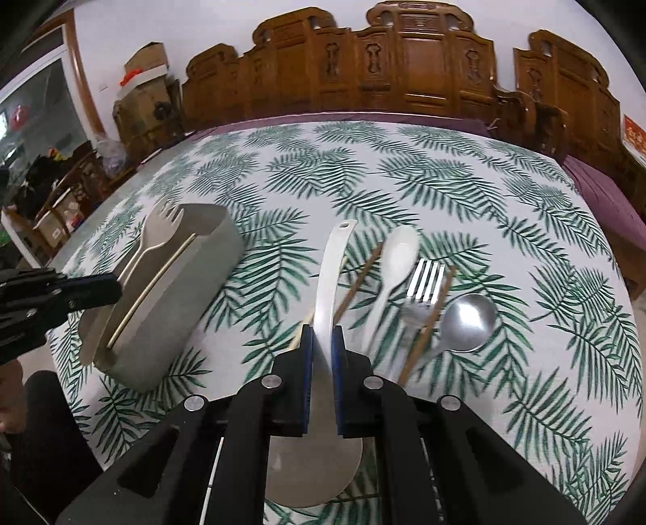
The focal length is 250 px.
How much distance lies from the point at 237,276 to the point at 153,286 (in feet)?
0.417

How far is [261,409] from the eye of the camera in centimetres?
6.5

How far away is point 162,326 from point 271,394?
16.0 cm

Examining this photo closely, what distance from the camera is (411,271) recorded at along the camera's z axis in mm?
213

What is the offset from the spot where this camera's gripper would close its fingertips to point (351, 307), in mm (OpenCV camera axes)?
(24, -8, 77)

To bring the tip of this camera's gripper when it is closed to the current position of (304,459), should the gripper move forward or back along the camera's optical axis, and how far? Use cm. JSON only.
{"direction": "back", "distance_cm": 3.7}

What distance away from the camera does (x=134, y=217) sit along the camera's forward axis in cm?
43.1

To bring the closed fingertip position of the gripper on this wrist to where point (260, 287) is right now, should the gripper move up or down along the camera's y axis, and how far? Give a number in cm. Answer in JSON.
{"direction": "up", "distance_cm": 2.2}

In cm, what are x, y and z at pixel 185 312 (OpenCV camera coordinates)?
(-12.4, 3.7, 20.2)

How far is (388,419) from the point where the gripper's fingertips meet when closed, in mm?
70

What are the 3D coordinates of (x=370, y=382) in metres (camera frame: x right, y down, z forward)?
(0.017, 0.038, 0.079)

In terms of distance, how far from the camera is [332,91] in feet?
3.435

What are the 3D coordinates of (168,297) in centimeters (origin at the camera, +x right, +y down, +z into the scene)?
(-12.9, 2.1, 18.1)

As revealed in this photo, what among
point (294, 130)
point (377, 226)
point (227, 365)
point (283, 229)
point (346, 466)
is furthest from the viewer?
point (294, 130)

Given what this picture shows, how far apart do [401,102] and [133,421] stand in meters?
1.358

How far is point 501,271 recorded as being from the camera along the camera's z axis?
0.201 m

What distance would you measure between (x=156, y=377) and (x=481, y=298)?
28.2cm

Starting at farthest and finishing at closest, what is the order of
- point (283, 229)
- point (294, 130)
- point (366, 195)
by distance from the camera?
point (294, 130) → point (366, 195) → point (283, 229)

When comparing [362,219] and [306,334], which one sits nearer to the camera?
[306,334]

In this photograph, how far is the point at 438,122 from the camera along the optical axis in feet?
2.704

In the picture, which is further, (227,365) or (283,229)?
(283,229)

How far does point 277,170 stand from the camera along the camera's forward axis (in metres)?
0.410

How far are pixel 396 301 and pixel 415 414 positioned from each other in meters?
0.145

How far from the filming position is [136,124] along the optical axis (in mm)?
1265

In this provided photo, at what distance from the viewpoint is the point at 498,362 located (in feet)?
0.484

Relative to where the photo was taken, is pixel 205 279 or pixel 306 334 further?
pixel 205 279

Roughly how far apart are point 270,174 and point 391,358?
359 mm
